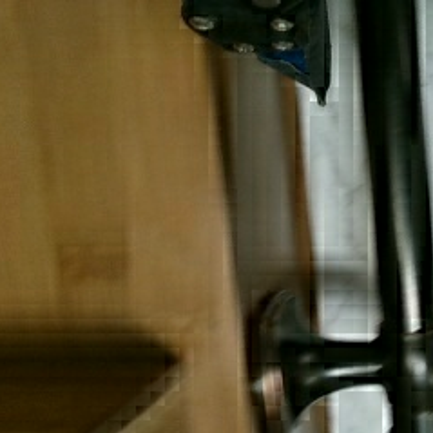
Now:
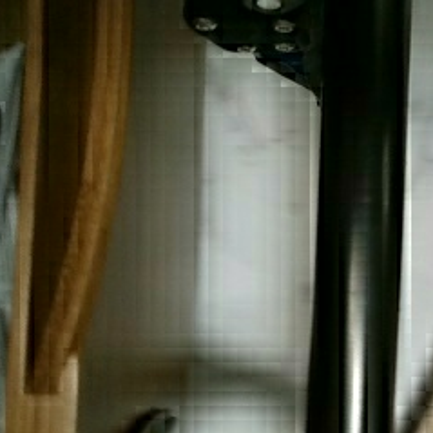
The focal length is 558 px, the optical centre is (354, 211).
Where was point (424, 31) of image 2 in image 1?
out of view
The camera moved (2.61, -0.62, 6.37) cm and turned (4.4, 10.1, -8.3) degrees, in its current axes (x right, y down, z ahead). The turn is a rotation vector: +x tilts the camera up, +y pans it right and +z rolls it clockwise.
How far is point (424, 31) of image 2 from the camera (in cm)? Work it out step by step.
Match in image 1: out of view, so can't triangulate
Depth ≈ 21.6 cm
